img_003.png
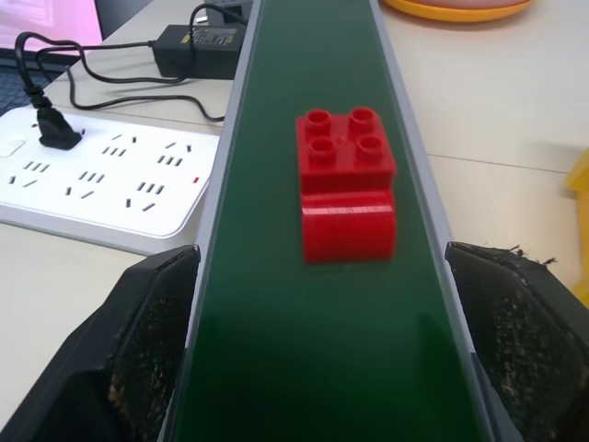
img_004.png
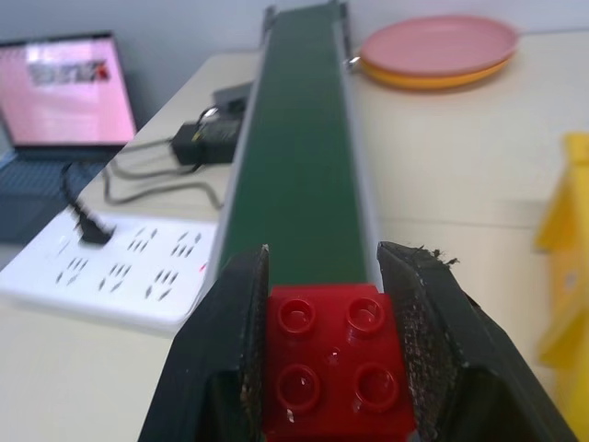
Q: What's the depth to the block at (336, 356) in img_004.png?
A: The block at (336, 356) in img_004.png sits 7.9 centimetres from the camera.
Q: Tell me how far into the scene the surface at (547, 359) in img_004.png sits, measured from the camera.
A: The surface at (547, 359) in img_004.png has a depth from the camera of 20.4 centimetres.
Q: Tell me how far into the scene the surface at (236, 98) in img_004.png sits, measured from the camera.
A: The depth of the surface at (236, 98) in img_004.png is 47.9 centimetres.
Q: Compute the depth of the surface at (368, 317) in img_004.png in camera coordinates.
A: By my estimate, the surface at (368, 317) in img_004.png is 8.5 centimetres from the camera.
